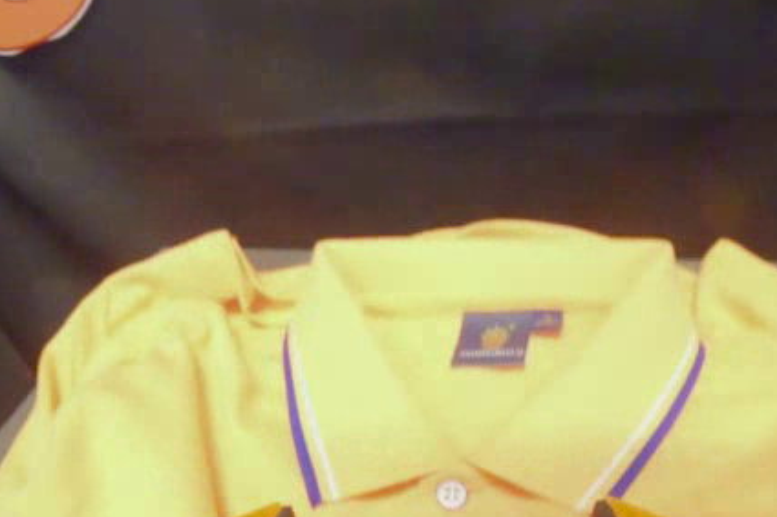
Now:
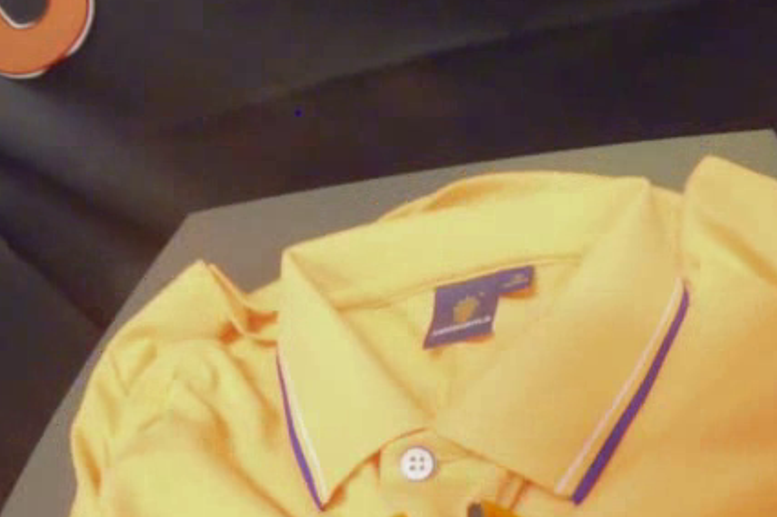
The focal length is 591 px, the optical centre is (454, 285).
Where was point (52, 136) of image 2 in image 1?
[7, 122]
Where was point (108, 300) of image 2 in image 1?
[29, 315]
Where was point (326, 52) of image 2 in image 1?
[323, 95]
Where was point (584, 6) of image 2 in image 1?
[602, 97]
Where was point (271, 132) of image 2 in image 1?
[240, 169]
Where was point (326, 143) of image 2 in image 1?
[295, 192]
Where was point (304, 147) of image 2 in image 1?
[271, 192]
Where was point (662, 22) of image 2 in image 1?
[674, 126]
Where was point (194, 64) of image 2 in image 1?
[180, 80]
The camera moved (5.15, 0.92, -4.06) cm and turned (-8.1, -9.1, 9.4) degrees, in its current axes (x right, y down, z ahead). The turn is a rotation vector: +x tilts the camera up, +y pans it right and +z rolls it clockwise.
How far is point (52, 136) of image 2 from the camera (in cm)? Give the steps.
Match in image 1: (7, 122)
Lens distortion: too large to triangulate
Depth: about 66.9 cm
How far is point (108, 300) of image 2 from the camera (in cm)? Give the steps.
Match in image 1: (29, 315)
Lens distortion: too large to triangulate
Depth: about 89.8 cm
